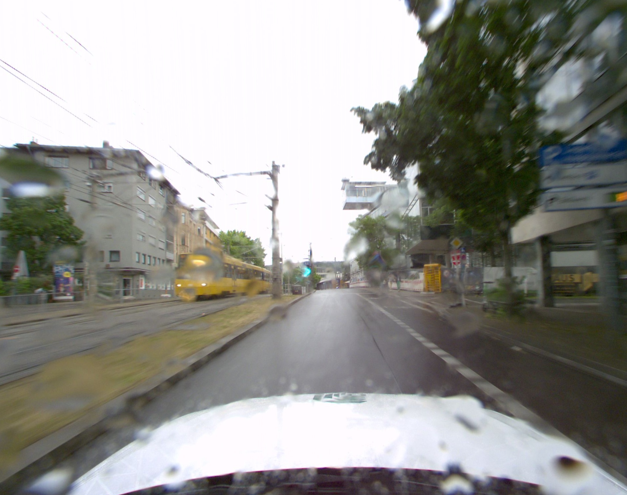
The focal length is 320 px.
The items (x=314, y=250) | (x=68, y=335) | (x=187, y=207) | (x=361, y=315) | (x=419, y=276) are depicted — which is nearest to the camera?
(x=68, y=335)

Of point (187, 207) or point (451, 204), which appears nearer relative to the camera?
point (451, 204)

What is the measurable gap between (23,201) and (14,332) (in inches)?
1198

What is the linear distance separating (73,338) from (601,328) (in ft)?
41.3

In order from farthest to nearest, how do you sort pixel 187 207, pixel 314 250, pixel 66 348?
pixel 187 207 > pixel 314 250 > pixel 66 348

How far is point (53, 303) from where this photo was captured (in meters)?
29.6

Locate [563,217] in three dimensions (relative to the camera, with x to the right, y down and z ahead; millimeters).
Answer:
(9152, -1066, 11291)

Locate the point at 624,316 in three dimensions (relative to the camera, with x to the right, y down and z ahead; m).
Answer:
(8.94, 1.95, 8.55)

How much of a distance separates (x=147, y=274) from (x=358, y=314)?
39218 millimetres

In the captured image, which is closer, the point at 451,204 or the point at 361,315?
the point at 451,204

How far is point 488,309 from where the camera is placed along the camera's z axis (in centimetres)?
1101

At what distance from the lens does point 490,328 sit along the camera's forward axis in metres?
8.20

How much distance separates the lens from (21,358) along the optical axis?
21.2ft

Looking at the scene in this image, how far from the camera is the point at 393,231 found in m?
49.0

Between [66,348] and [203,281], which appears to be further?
[203,281]

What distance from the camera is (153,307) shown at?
17.9m

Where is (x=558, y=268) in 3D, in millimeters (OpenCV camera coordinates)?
(16001, 1363, 19902)

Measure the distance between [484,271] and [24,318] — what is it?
82.7 feet

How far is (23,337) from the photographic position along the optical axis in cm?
886

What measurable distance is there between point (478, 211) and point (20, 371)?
13.9 m

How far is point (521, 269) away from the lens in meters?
20.8

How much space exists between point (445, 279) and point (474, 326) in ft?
54.3

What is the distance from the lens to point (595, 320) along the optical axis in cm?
836
